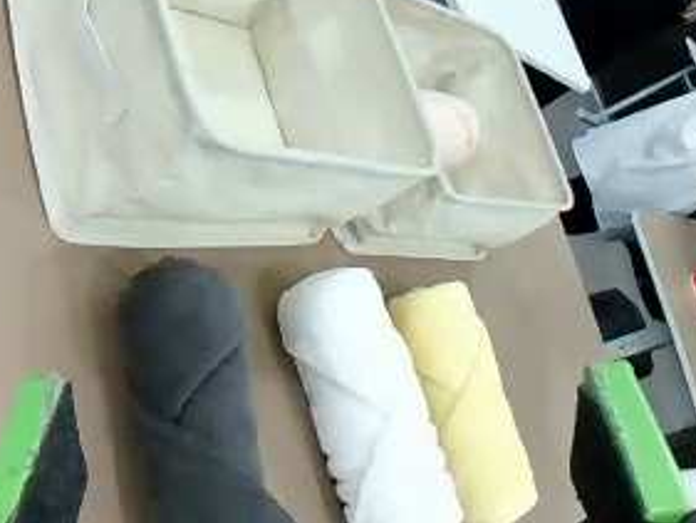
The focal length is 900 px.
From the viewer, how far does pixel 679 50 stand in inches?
166.37

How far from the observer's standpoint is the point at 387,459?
625mm

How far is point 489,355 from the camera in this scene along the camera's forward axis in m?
0.77

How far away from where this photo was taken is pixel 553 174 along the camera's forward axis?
3.150 feet

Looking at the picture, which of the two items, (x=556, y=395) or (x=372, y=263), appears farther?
(x=556, y=395)

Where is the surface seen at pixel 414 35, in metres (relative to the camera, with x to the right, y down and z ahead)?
(0.070, -0.230, 0.898)

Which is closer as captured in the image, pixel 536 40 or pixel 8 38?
pixel 8 38

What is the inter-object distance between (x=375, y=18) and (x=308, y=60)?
70 millimetres

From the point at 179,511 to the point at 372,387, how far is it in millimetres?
195

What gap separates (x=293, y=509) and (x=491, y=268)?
478 mm

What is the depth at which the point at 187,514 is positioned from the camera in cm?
47.8

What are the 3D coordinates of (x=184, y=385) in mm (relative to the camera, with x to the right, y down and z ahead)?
(-92, 71, 502)

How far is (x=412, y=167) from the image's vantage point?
65.1 cm

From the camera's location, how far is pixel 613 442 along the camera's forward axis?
0.436 ft

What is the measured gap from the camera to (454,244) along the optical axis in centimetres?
91.5

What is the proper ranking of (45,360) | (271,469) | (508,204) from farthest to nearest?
(508,204)
(271,469)
(45,360)

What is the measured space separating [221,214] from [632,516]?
47.9 centimetres

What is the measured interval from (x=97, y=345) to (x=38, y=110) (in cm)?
15.4

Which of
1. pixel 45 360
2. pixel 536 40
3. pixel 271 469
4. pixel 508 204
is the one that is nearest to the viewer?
pixel 45 360

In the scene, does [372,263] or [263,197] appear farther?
[372,263]

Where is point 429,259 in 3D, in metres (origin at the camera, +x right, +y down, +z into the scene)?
(0.083, -0.002, 0.910)

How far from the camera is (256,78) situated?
0.77 meters

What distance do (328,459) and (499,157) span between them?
464 mm
